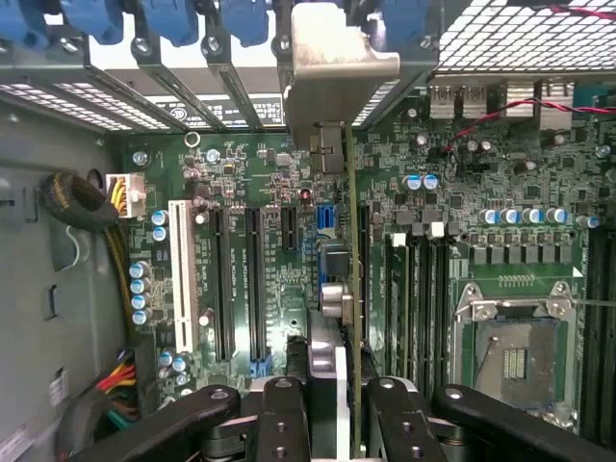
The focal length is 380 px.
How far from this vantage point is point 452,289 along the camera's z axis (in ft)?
0.746

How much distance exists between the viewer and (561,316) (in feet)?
0.751

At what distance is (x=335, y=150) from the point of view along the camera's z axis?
124 mm

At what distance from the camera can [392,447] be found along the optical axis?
0.247ft

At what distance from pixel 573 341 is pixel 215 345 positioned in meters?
0.219

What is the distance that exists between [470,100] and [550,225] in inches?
3.61

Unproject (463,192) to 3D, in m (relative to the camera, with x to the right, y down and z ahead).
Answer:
(0.092, -0.026, 0.223)

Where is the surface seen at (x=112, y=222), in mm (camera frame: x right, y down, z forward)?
(-91, -6, 176)

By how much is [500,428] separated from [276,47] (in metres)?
0.114

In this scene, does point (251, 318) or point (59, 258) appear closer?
point (59, 258)

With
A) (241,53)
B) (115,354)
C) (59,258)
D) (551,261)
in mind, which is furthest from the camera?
(551,261)

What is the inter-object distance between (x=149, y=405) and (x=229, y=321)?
6.4 cm

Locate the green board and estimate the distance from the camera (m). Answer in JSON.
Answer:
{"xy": [269, 220], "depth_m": 0.221}

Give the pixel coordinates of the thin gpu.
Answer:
(352, 289)

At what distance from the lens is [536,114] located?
0.635 ft

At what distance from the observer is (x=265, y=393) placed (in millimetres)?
100

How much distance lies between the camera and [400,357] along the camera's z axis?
0.229 meters

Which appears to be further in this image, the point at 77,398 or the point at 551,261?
the point at 551,261

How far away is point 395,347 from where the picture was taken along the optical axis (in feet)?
0.749
